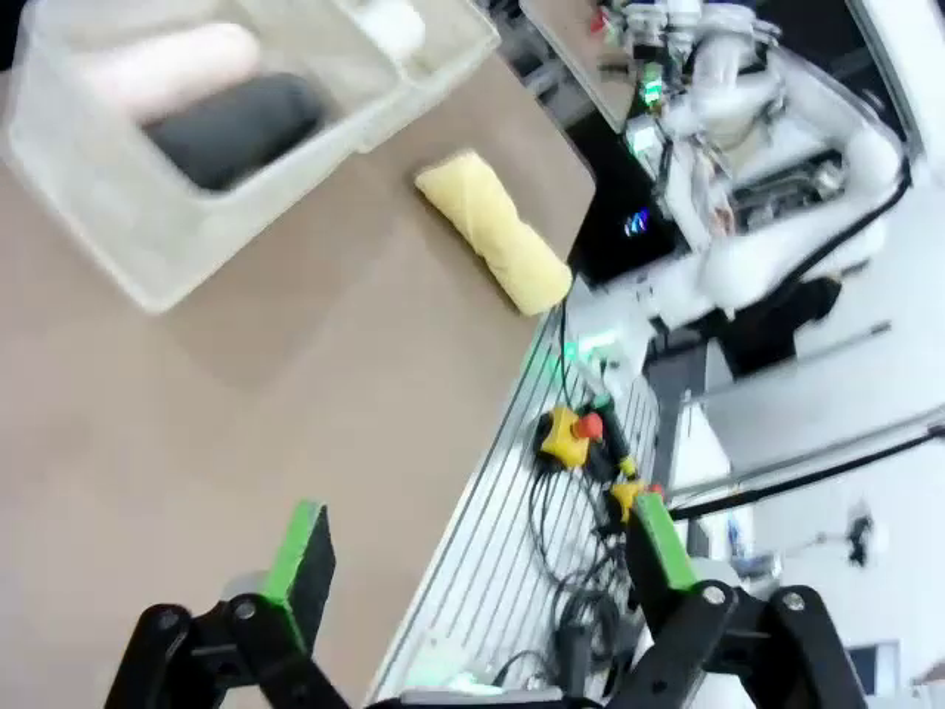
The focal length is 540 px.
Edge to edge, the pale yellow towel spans 65 mm.
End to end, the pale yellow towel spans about 217 mm.
